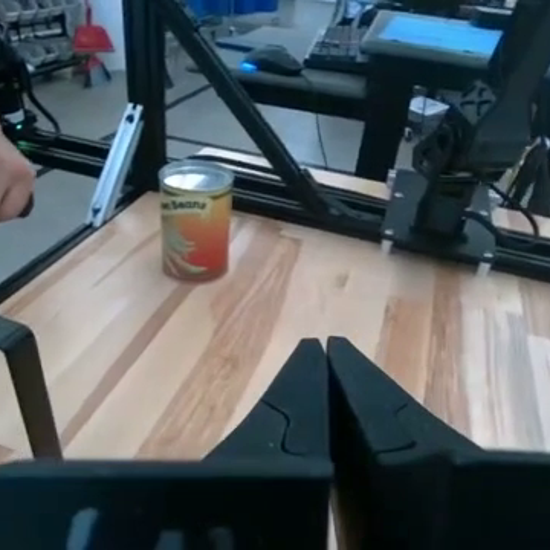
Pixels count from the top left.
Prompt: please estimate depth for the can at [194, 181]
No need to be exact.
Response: Maybe 44 cm.

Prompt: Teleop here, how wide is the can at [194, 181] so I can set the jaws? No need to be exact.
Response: I'd estimate 6 cm.

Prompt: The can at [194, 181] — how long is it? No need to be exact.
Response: I'd say 11 cm.

